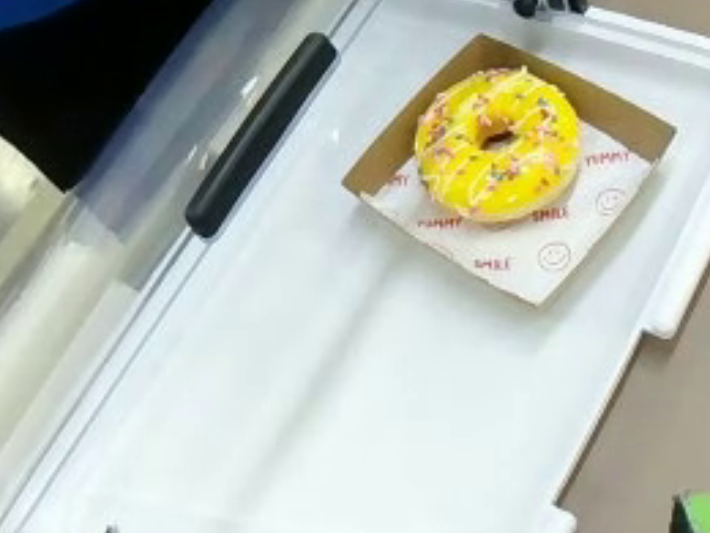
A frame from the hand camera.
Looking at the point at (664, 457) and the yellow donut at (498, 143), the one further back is the yellow donut at (498, 143).
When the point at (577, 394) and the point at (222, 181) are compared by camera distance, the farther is the point at (577, 394).
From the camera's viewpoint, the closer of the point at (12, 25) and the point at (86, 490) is the point at (86, 490).
